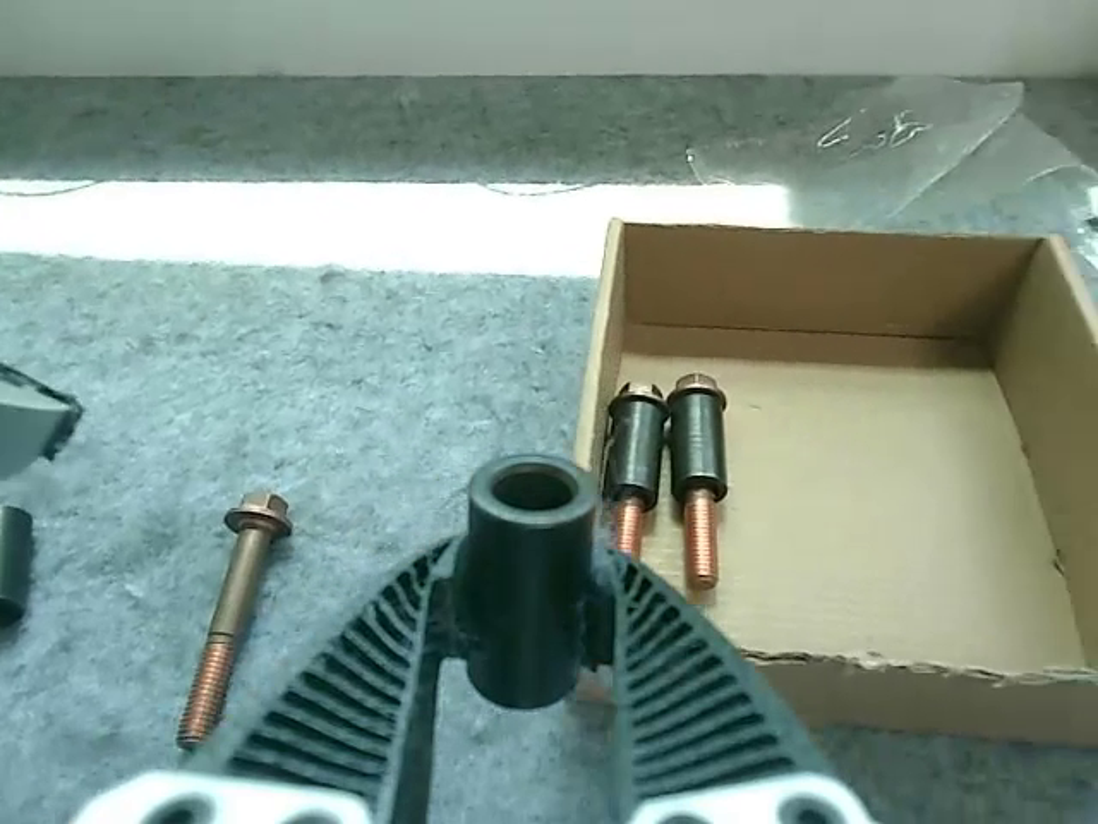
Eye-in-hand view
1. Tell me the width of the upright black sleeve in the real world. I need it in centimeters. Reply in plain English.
In reality, the upright black sleeve is 1.9 cm wide.
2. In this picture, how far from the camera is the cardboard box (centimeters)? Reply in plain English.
The cardboard box has a depth from the camera of 16.9 cm.
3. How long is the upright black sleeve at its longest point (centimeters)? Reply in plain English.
Along its longest axis, the upright black sleeve measures 3.7 cm.
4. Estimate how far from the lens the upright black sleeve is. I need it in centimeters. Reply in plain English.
In camera coordinates, the upright black sleeve has a depth of 10.1 cm.
